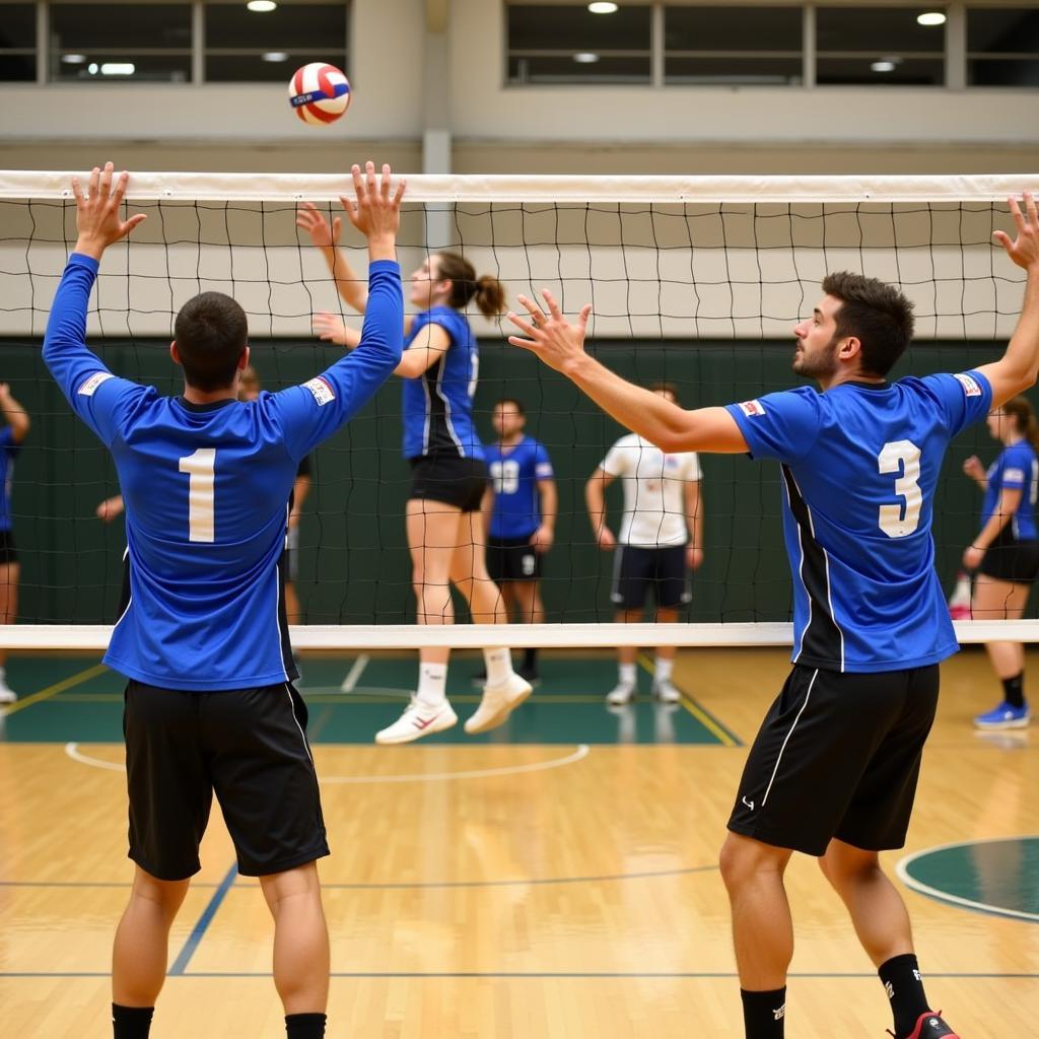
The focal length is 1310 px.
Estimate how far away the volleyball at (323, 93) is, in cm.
494.5
